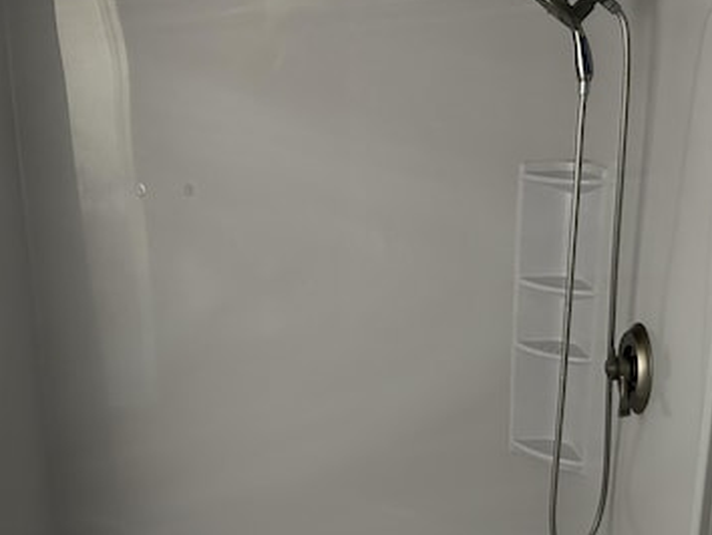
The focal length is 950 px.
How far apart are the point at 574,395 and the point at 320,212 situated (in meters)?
0.78

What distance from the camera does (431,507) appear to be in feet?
8.45

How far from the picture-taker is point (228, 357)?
2.45 meters

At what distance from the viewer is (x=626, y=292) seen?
6.86 ft

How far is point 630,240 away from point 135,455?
4.48 ft

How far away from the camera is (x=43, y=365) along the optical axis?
242 cm

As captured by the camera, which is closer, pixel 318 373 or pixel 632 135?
pixel 632 135

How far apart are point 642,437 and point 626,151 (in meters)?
0.59

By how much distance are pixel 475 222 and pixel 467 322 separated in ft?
0.85

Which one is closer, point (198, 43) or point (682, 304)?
point (682, 304)

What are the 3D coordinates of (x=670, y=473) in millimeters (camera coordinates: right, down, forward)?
(592, 390, 1829)

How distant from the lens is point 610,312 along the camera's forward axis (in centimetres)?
211

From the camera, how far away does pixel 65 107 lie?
7.51 ft

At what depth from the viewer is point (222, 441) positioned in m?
2.50

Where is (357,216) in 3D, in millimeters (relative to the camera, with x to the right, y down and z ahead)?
(1, -126, 2383)

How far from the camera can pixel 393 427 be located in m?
2.52

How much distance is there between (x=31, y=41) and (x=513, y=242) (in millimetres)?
1261

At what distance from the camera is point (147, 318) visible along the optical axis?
2.41 metres

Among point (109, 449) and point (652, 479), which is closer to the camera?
point (652, 479)

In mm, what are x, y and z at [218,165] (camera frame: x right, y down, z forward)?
(-339, -248, 2340)

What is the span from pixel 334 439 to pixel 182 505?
18.1 inches
